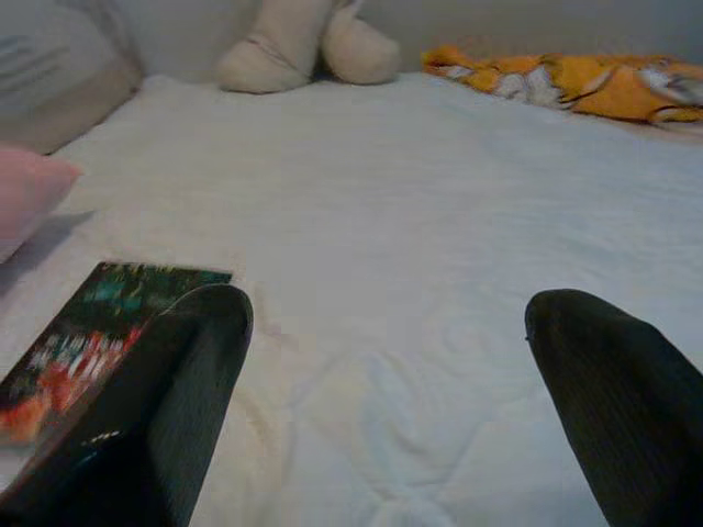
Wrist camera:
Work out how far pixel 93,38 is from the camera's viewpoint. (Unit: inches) The camera is 38.3 inches from pixel 93,38.
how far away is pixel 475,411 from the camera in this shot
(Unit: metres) Around 0.321 metres.
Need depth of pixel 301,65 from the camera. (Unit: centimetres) I'd say 108.5 centimetres.
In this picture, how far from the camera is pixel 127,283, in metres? Around 0.414 metres.
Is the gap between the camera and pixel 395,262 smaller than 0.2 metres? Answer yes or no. No.
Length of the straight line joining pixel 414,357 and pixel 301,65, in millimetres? My estimate is 929 millimetres.
